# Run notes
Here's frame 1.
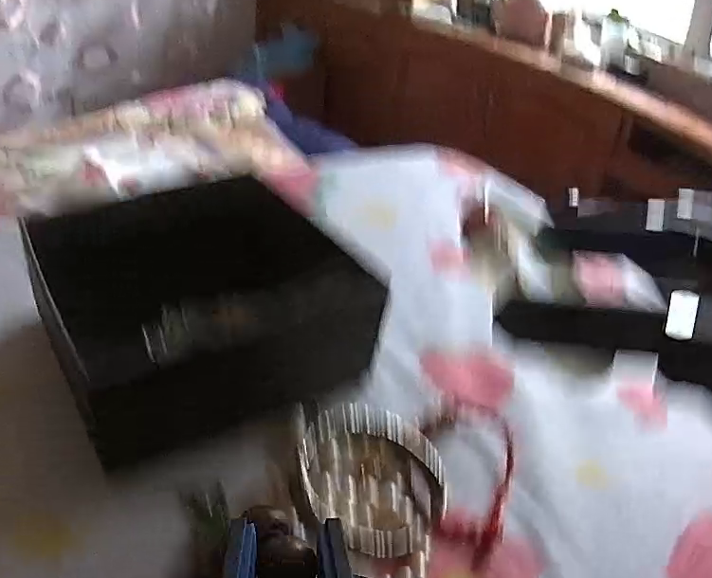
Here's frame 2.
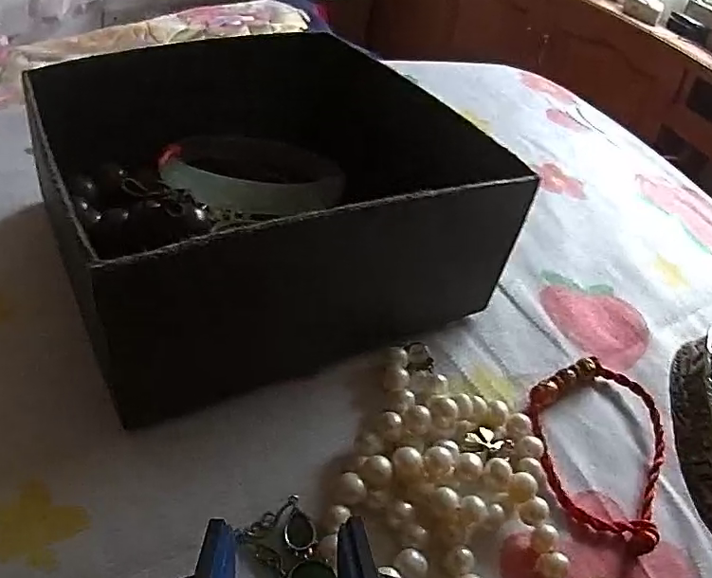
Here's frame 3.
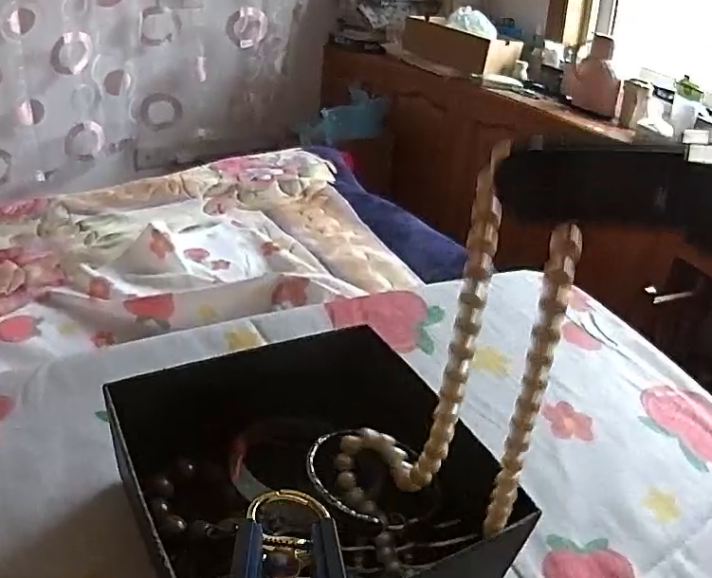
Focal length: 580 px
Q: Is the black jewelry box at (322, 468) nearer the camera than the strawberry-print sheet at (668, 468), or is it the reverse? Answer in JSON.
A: {"value": "black jewelry box"}
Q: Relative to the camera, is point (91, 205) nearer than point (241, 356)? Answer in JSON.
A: {"value": false}
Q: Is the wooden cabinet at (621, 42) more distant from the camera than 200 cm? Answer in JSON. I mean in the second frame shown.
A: {"value": false}
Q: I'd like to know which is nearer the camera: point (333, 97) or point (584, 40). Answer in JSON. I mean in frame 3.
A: {"value": "point (584, 40)"}
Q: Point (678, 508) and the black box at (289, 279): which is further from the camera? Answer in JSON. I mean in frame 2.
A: {"value": "point (678, 508)"}
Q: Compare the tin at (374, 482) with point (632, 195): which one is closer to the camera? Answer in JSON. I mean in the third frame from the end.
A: {"value": "tin at (374, 482)"}
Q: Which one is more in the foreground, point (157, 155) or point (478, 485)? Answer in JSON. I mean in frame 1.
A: {"value": "point (478, 485)"}
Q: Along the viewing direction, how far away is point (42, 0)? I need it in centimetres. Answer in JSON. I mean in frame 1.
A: {"value_cm": 158.1}
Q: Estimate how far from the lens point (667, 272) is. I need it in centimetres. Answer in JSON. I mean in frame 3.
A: {"value_cm": 123.8}
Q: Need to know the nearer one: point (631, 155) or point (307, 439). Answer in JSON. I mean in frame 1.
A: {"value": "point (307, 439)"}
